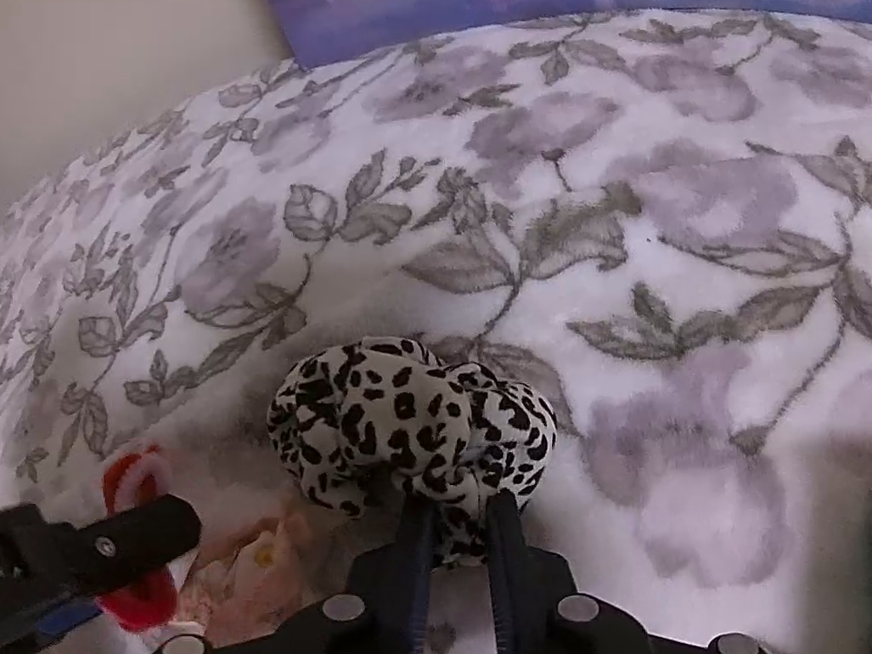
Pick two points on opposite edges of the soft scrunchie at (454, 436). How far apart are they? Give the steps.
True size ~ 7.0 cm
Opposite edges: (287, 377), (527, 497)
Size in pixels = sqrt((527 - 287)**2 + (497 - 377)**2) = 268 px
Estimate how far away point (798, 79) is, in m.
0.17
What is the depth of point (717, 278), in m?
0.15
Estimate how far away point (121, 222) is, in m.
0.29
